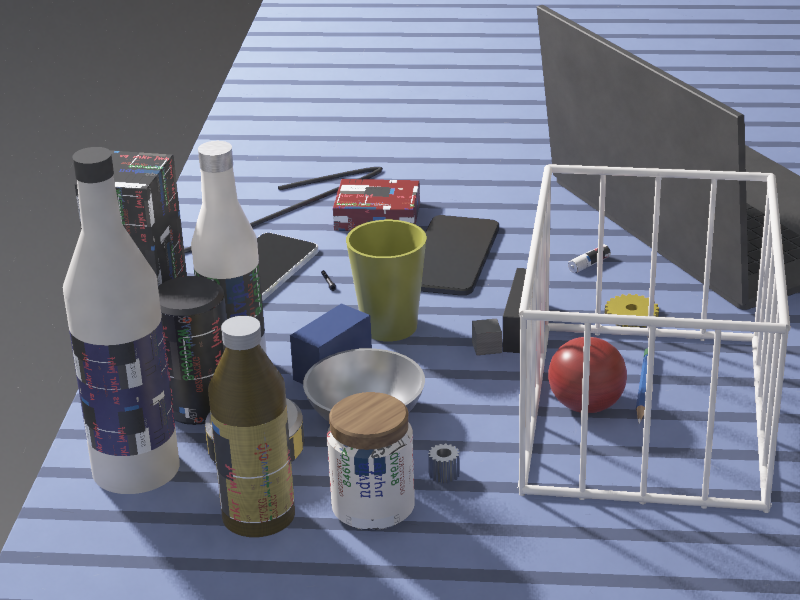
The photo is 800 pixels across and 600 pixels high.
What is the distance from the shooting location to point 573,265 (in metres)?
1.682

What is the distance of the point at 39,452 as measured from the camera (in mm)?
2491

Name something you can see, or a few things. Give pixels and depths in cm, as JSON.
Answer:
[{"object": "laptop", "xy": [662, 131], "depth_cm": 161.4}, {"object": "block", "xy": [486, 336], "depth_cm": 154.7}]

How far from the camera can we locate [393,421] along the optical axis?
1.297m

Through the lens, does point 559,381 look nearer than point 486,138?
Yes

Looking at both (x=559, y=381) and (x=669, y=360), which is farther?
(x=669, y=360)

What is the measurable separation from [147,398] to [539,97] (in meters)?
0.894

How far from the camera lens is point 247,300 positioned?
1.487m

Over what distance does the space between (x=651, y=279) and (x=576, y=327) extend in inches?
3.55

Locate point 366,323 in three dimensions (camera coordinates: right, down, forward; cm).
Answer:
(-3.2, 2.2, 153.0)

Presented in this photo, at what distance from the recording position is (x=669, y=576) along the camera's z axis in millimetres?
1273

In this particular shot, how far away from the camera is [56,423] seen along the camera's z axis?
255.7 cm

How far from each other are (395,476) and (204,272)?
0.291 meters

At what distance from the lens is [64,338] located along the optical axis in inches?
109.27

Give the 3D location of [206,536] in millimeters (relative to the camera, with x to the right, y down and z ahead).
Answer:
(-159, 194, 1333)

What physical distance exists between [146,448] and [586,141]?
0.646m

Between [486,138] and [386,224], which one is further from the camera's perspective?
[486,138]

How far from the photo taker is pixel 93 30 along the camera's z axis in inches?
158.38
